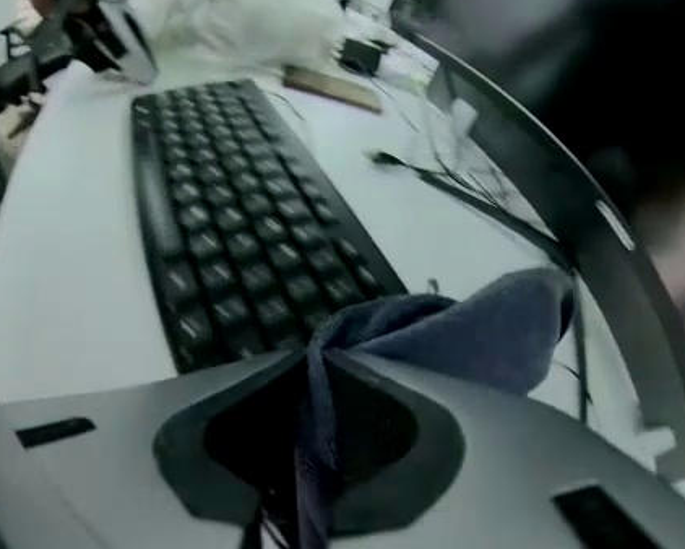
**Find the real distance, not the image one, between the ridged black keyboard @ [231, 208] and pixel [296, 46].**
distance from the ridged black keyboard @ [231, 208] to pixel [296, 46] is roughly 12.0 inches

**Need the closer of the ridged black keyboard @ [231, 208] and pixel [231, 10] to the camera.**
When the ridged black keyboard @ [231, 208] and pixel [231, 10] are compared by distance to the camera, the closer is the ridged black keyboard @ [231, 208].

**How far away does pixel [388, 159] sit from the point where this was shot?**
From where the picture was taken, pixel [388, 159] is about 9.3 inches away.

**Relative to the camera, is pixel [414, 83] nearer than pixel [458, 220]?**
no

